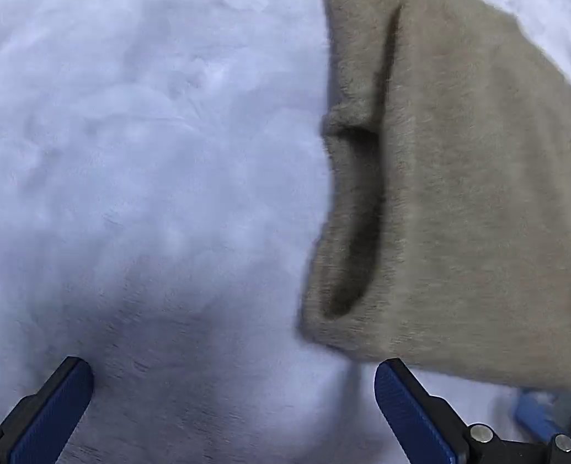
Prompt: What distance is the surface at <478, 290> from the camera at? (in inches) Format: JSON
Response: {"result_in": 4.7}

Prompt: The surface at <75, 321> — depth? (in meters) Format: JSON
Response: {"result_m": 0.088}

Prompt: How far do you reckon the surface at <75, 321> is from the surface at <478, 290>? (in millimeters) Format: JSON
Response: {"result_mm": 147}

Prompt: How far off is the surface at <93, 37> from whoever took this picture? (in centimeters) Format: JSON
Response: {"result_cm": 10.1}

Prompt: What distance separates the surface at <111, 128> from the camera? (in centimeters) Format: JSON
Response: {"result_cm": 10.0}

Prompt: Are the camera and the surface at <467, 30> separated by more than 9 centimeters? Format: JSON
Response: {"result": true}

